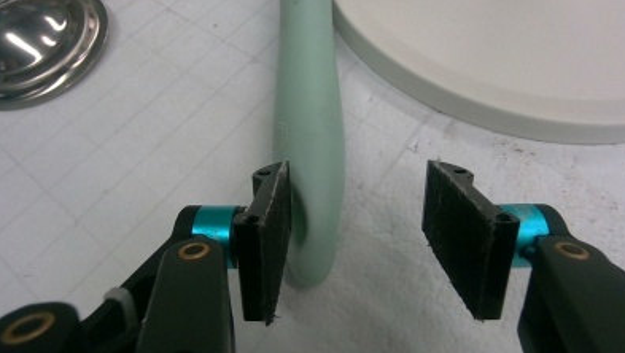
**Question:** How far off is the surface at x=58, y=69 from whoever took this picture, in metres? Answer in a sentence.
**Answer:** The z-distance from the camera to the surface at x=58, y=69 is 0.153 m.

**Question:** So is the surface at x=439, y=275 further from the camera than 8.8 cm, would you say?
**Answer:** Yes

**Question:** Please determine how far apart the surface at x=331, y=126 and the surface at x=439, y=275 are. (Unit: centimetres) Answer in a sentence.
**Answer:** The vector from the surface at x=331, y=126 to the surface at x=439, y=275 has a length of 6.0 cm.

